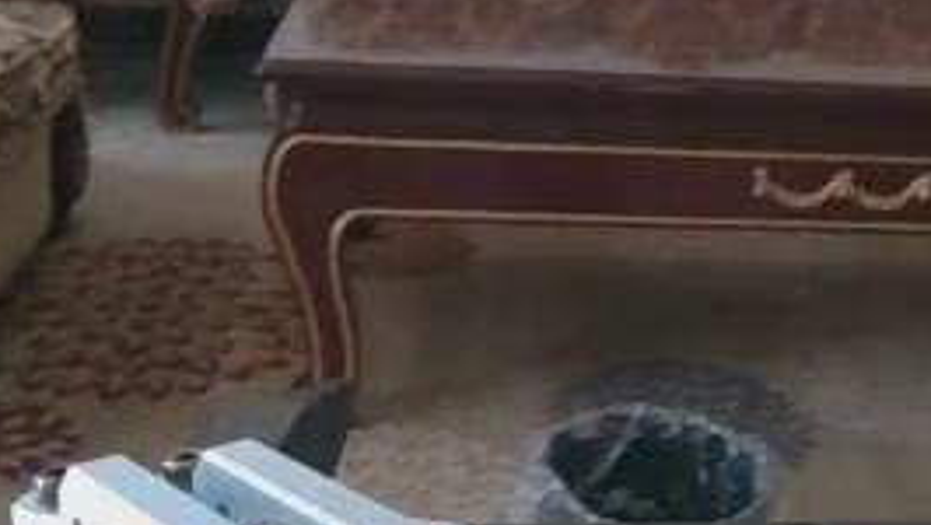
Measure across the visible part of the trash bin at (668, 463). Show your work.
Real span: about 21.5 cm
Edge pixels: (540, 463), (768, 463)
Span in pixels = 768 - 540 = 228 px
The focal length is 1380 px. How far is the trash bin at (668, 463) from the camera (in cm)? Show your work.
Depth = focal length * real span / span in pixels = 1380 * 21.5 / 228 = 130.1 cm
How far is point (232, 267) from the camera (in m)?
2.27
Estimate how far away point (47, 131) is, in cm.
221.3
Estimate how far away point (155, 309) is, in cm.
210.6
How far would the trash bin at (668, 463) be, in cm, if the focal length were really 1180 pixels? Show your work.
Depth = focal length * real span / span in pixels = 1180 * 21.5 / 228 = 111.3 cm
